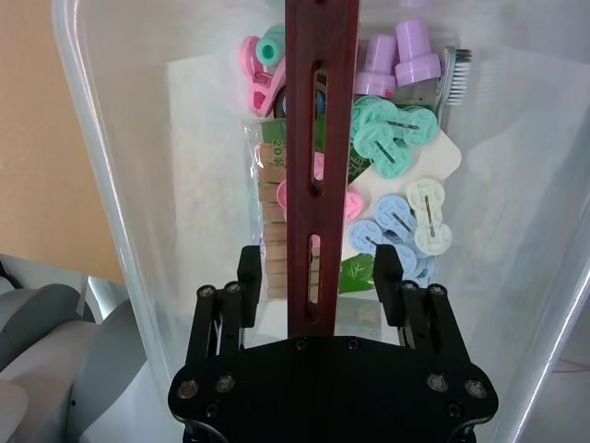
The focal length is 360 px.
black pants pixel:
no black pants in this image
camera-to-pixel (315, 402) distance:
105mm
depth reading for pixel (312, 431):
98mm
